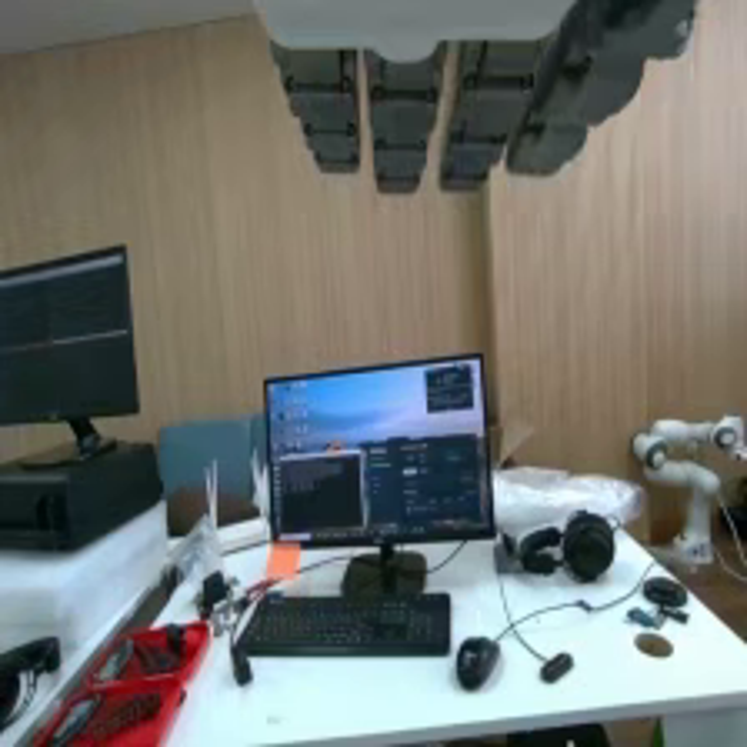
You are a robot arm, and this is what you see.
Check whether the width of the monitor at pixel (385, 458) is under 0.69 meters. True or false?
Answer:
true
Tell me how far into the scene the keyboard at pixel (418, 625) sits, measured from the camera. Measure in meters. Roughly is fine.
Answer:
Its depth is about 0.92 meters.
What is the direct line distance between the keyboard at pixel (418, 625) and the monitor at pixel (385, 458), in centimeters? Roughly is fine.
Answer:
Somewhere around 29 centimeters.
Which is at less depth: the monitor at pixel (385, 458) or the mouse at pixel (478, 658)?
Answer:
the mouse
